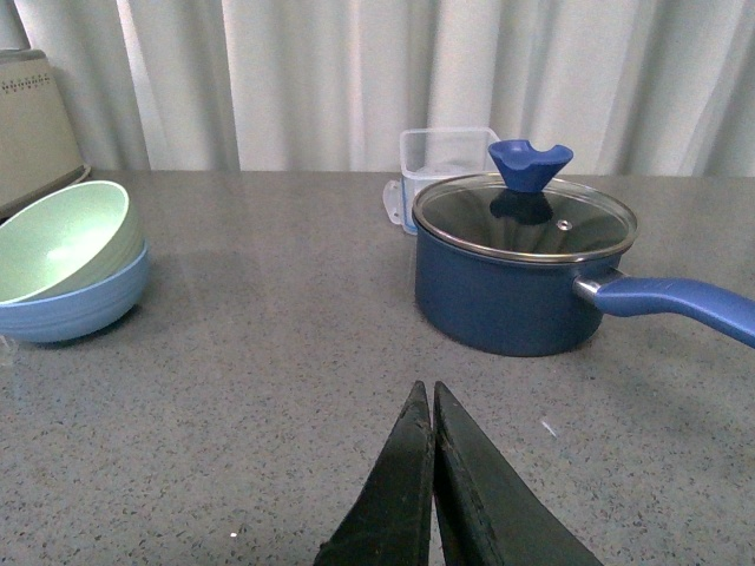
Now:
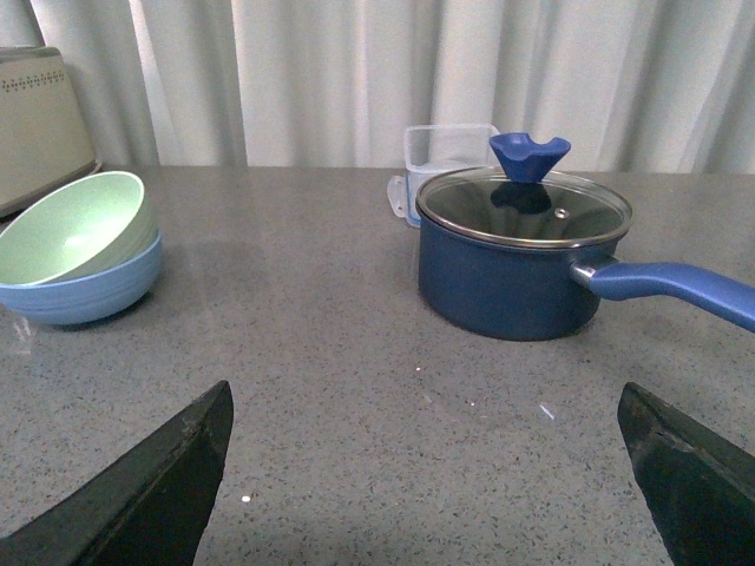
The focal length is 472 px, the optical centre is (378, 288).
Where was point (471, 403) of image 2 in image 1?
hidden
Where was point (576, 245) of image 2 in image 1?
[579, 260]
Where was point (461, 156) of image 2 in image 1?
[459, 159]
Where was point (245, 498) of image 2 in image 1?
[233, 533]
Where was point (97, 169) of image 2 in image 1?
[85, 175]
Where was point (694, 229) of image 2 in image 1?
[696, 235]
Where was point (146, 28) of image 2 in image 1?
[135, 30]
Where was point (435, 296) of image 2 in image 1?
[433, 310]
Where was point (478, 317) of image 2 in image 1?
[477, 333]
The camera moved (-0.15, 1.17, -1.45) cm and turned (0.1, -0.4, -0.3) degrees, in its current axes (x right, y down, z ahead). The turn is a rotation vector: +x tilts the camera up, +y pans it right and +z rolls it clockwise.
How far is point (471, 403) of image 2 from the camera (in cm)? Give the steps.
In image 1: hidden, so can't triangulate
Depth by eye ~ 30.6 cm
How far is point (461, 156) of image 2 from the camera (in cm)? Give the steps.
In image 1: (459, 159)
Lens distortion: small
Corrected for the turn = (459, 159) rotated by (-0.1, 0.4, 0.3) degrees = (463, 160)
Parallax in y = 160 - 156 = 4 px, too small to triangulate
Depth by eye ~ 72.9 cm
